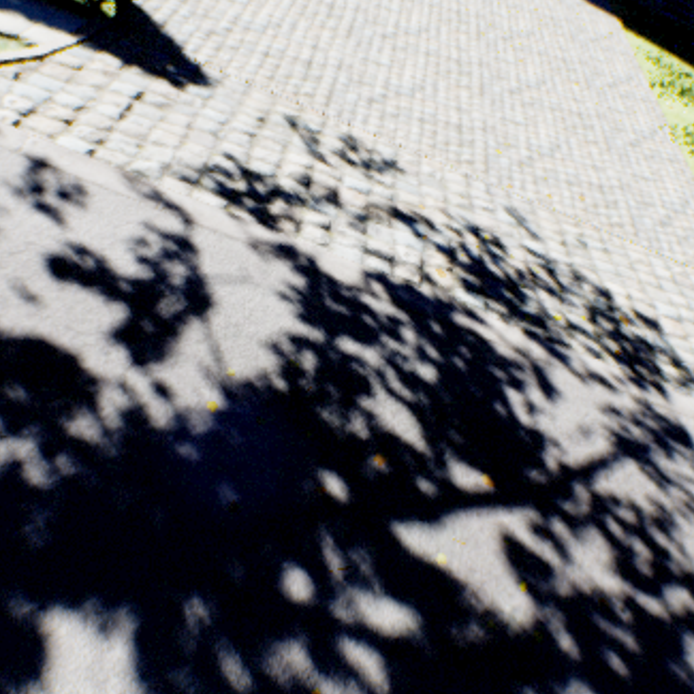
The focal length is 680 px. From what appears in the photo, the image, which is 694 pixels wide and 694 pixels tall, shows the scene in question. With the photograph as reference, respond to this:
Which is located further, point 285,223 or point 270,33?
point 270,33

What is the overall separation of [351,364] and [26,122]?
3.93 meters

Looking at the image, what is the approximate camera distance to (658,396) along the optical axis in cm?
733

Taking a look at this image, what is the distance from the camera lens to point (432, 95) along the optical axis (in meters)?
10.8

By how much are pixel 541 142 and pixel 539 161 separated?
71cm

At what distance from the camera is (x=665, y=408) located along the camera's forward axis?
7209 mm

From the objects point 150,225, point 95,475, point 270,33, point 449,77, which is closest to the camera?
point 95,475

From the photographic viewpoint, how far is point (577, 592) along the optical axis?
5109 mm

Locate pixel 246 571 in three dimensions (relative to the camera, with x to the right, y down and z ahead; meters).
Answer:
(-0.60, 1.31, 4.20)

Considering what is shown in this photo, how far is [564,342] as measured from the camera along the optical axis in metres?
7.35

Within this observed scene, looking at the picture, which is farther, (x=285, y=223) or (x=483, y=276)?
(x=483, y=276)

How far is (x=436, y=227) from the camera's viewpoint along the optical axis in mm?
7932

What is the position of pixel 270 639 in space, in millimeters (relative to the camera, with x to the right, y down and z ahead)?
(-438, 1617, 3989)

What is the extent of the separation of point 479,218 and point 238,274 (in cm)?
380

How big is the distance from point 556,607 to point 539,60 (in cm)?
1194

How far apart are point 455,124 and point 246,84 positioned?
342 cm

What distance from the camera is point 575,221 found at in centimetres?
982

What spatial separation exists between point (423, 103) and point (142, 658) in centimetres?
901

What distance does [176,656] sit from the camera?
3.73 meters

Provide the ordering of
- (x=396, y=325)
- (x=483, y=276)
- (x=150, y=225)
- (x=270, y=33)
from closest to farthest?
1. (x=150, y=225)
2. (x=396, y=325)
3. (x=483, y=276)
4. (x=270, y=33)

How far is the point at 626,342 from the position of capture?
7.84 metres

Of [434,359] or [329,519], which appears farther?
[434,359]

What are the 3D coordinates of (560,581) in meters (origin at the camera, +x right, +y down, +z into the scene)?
(1.51, 1.65, 5.11)
